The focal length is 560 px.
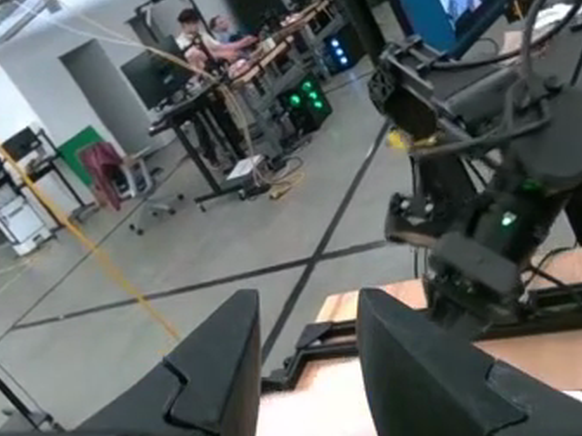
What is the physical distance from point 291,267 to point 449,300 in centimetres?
293.4

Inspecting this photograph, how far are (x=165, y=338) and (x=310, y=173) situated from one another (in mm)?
1784

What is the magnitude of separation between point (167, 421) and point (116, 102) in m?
6.220

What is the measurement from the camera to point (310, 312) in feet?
9.363

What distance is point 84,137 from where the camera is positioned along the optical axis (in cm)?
580.6

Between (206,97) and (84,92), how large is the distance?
177.7 cm

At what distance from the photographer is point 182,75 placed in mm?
4744

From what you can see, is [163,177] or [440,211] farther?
[163,177]

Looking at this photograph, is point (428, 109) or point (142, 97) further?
point (142, 97)

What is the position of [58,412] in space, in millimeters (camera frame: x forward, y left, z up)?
(3281, 1406, -1172)

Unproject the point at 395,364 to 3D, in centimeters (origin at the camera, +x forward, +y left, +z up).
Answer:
(8.3, -1.5, -2.1)

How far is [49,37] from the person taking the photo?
5.478m

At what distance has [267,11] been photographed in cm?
566.8

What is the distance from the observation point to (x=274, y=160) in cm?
512.6

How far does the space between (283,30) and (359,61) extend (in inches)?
50.04

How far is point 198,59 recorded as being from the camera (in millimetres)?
4943

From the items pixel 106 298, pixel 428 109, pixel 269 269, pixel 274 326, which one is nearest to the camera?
pixel 428 109

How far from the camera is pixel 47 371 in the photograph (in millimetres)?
3890

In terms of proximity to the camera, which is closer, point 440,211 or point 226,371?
point 226,371

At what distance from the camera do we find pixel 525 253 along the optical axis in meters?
0.422

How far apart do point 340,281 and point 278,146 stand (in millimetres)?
2476

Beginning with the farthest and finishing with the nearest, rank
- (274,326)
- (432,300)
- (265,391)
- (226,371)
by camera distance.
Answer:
(274,326) → (265,391) → (432,300) → (226,371)

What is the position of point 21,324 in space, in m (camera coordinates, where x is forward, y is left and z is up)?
(5.041, 2.511, -0.990)
